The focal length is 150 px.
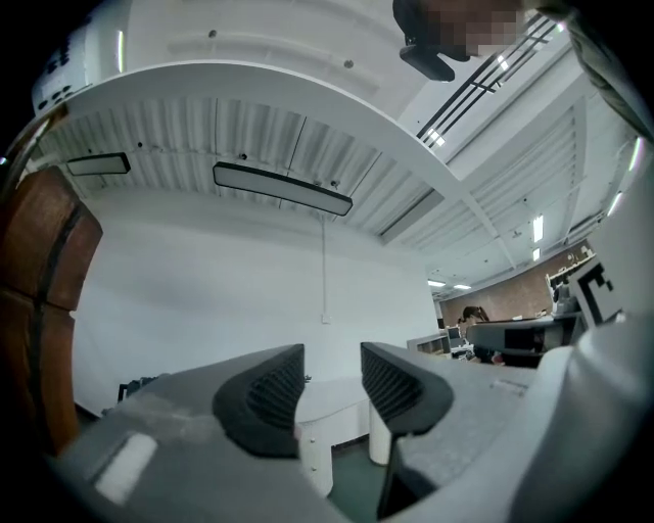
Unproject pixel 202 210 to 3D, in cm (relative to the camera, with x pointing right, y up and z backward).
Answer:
(-134.1, 55.4, -129.1)

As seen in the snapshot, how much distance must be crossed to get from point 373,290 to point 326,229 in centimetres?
94.7

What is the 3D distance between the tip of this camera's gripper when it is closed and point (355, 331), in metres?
1.509

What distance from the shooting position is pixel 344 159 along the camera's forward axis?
1.230 meters

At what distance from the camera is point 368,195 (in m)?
1.598

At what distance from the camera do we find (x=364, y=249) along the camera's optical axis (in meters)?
2.019

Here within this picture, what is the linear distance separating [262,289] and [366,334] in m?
1.118

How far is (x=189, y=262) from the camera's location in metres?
1.063

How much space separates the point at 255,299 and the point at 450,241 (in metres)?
3.168

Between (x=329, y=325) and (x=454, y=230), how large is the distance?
2.447 m

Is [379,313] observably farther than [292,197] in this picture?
Yes

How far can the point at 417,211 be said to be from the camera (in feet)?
5.497

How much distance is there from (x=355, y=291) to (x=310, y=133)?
1.572 m

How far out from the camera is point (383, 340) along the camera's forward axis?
5.084ft

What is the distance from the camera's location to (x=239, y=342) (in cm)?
100.8

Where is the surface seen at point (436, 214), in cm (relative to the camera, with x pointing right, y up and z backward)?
(129.7, 61.1, -162.3)

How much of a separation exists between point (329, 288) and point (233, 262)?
952 mm

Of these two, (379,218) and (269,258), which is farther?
(379,218)

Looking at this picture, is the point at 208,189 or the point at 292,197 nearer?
the point at 292,197

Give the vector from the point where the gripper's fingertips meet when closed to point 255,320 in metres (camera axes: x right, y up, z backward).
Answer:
(-0.617, -0.408, -1.027)

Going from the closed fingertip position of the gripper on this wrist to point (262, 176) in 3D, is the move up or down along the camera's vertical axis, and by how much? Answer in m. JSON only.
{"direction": "up", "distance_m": 0.693}

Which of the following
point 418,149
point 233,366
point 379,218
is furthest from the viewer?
point 379,218

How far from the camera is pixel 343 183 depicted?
145.8 cm

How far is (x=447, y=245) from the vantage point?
2.536 m

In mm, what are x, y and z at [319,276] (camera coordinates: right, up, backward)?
(-119, -130, -1565)

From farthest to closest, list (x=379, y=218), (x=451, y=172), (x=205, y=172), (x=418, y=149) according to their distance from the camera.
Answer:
(x=379, y=218) > (x=205, y=172) > (x=451, y=172) > (x=418, y=149)

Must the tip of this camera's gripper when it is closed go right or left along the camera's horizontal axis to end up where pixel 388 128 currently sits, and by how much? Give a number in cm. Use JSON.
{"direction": "right", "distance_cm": 38.1}
